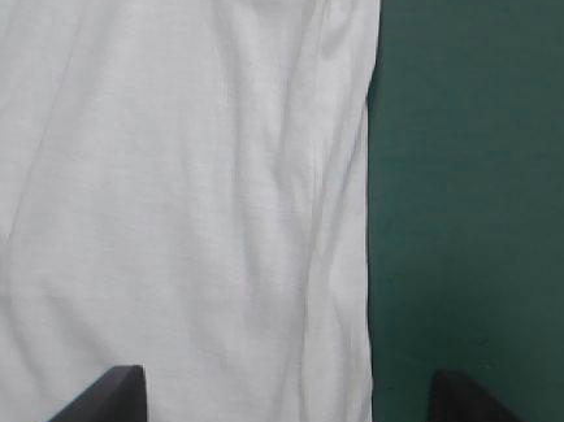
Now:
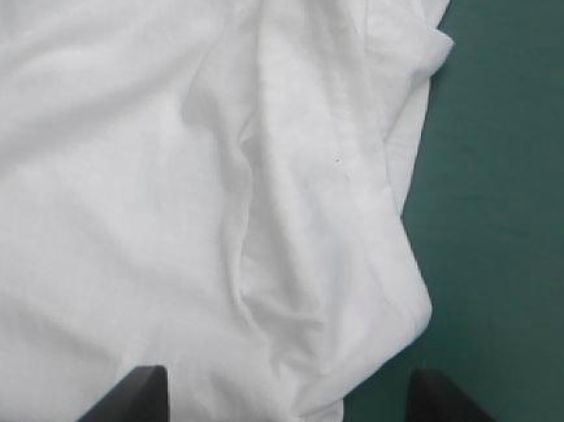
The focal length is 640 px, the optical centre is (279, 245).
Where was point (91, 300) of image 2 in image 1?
[87, 264]
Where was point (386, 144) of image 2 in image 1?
[336, 75]
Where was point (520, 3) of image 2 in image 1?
out of view
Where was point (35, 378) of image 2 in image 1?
[45, 343]
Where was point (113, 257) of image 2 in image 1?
[102, 222]
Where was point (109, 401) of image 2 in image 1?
on the gripper
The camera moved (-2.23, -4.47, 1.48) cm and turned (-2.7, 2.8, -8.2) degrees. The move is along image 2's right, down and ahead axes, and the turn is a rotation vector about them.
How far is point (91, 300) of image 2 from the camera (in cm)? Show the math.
Match in image 1: (87, 264)
Lens distortion: small
Without the rotation = (87, 264) rotated by (2.7, -2.8, 8.2) degrees = (54, 204)
Shift in y = 204 - 300 = -96 px
Pixels from centre = 204 - 245 = -41 px
Depth = (focal length · move down - pixels from centre · move ahead) / shift = (640 · (-4.47) - (-41) · 1.48) / (-96) = (-2860.8 - (-60.68)) / (-96) = -2800.12 / (-96) = 29.2 cm
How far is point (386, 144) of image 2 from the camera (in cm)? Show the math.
Match in image 1: (336, 75)
Lens distortion: small
Without the rotation = (336, 75) rotated by (2.7, -2.8, 8.2) degrees = (331, 51)
Shift in y = 51 - 144 = -93 px
Pixels from centre = 51 - 245 = -194 px
Depth = (focal length · move down - pixels from centre · move ahead) / shift = (640 · (-4.47) - (-194) · 1.48) / (-93) = (-2860.8 - (-287.12)) / (-93) = -2573.68 / (-93) = 27.7 cm
